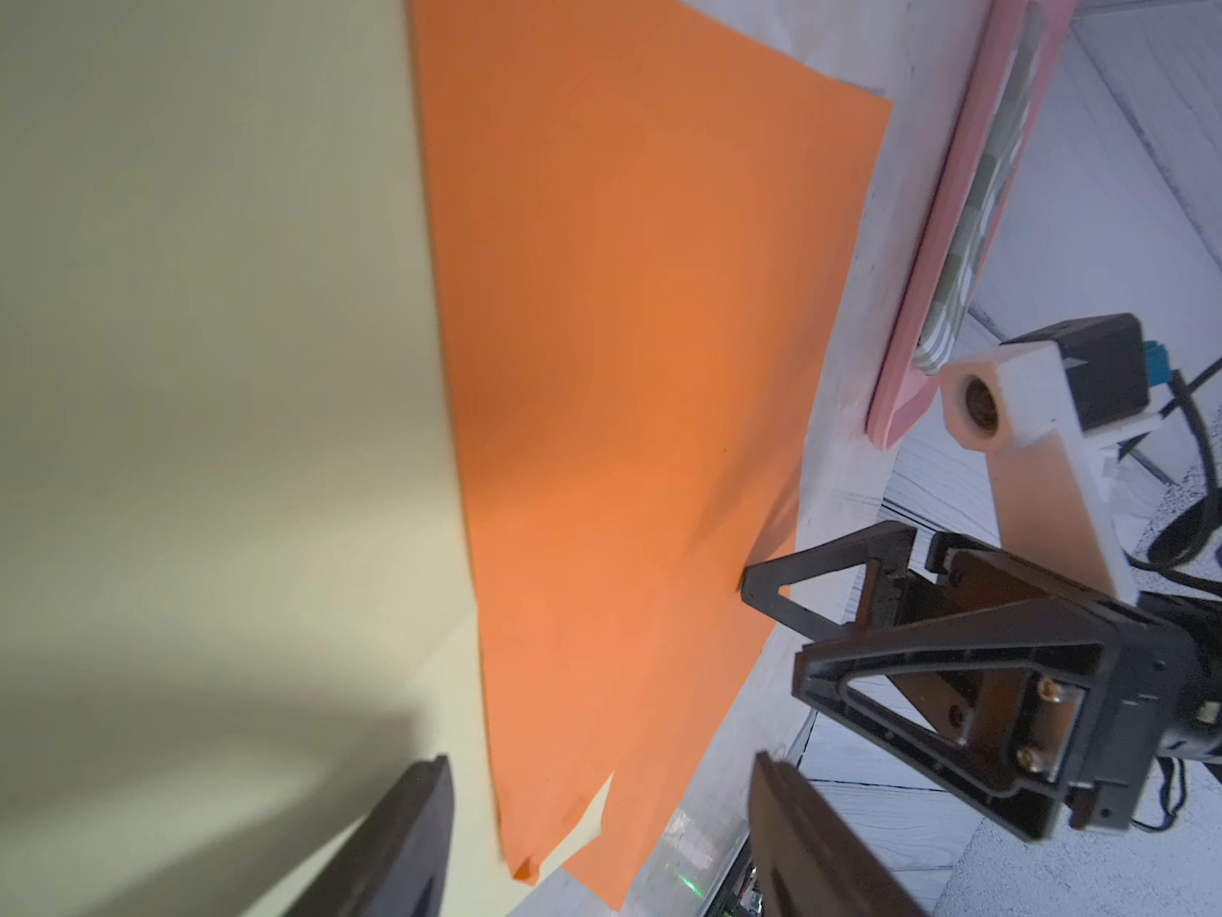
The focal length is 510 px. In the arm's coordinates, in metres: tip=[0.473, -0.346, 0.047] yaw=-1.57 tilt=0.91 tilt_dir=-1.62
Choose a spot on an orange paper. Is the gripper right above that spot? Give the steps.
Orange paper: at (648, 163)
Where the gripper would land: (495, 701)
Offset right in the image ≈ 0.040 m
Offset up in the image ≈ 0.092 m
Image right, in the arm's axes = (cos(yaw), sin(yaw)) = (cos(-1.57), sin(-1.57)) = (0.001, -1.000)
Image up, in the arm's axes = (-sin(yaw), cos(yaw)) = (1.000, 0.001)
Move = offset right × image right + offset up × image up = 0.040 × (0.001, -1.000) + 0.092 × (1.000, 0.001) = (0.092, -0.040) m
New position = tip + move = (0.473, -0.346) + (0.092, -0.040) = (0.565, -0.386) m
Distance to move = √(0.092² + (-0.040)²) = 0.100 m
Lined up (within 0.02 m)? 0.100 ≥ 0.02, so no
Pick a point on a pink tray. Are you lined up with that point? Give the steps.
Pink tray: at (898, 383)
Where the gripper would land: (495, 701)
Offset right in the image ≈ 0.308 m
Offset up in the image ≈ -0.013 m (measured parallel to the ground, though from here the point appears above the landing spot)
Image right, in the arm's axes = (cos(yaw), sin(yaw)) = (cos(-1.57), sin(-1.57)) = (0.001, -1.000)
Image up, in the arm's axes = (-sin(yaw), cos(yaw)) = (1.000, 0.001)
Move = offset right × image right + offset up × image up = 0.308 × (0.001, -1.000) + (-0.013) × (1.000, 0.001) = (-0.013, -0.308) m
New position = tip + move = (0.473, -0.346) + (-0.013, -0.308) = (0.460, -0.654) m
Distance to move = √((-0.013)² + (-0.308)²) = 0.308 m
Lined up (within 0.02 m)? 0.308 ≥ 0.02, so no
